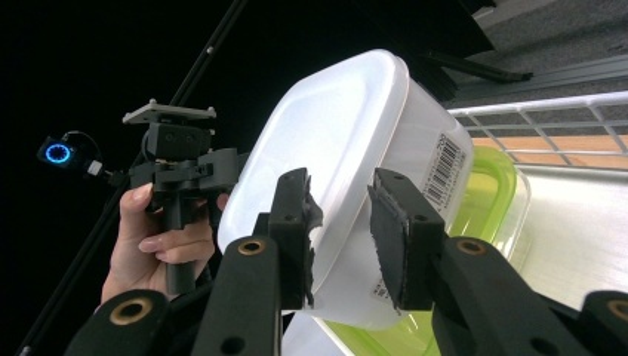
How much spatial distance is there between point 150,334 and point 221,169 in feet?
0.56

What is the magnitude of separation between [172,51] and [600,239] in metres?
1.16

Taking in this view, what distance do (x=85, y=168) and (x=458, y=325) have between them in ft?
3.79

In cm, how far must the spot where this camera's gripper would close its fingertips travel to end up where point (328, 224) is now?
1.8

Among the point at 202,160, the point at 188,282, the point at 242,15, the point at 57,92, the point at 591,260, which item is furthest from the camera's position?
the point at 242,15

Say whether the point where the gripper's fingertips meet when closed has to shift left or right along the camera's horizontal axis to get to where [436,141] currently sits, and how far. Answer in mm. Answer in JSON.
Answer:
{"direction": "right", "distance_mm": 38}

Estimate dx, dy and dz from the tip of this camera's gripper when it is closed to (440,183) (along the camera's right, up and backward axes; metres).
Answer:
(0.041, 0.004, -0.013)

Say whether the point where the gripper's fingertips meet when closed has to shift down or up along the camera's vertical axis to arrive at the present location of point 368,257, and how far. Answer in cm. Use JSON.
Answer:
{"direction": "down", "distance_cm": 1.9}

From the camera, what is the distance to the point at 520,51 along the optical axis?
135.5 centimetres

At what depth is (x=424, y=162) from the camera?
118mm

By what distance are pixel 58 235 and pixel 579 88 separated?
1736 mm

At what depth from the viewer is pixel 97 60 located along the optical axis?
955mm

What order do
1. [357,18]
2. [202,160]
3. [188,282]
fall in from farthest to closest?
[357,18] > [188,282] > [202,160]

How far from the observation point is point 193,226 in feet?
0.91

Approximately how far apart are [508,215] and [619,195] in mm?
58

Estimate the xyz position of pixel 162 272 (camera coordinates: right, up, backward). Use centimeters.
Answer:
(-13.7, -8.5, -28.9)

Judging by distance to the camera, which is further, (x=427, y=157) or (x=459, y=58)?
(x=459, y=58)

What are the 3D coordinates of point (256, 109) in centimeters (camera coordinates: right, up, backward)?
(-20.6, 25.1, -117.7)

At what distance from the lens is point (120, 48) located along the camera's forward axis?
3.209 ft

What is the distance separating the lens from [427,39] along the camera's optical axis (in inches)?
51.36

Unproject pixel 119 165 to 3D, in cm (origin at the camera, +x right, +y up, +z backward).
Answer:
(-61.3, 3.9, -101.0)

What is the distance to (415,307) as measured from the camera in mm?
74

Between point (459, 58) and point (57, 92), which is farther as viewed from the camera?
point (459, 58)

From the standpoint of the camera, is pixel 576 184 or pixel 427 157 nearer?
pixel 427 157

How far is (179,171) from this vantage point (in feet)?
0.76

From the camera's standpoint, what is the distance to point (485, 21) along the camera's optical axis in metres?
1.62

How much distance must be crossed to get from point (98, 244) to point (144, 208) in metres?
0.93
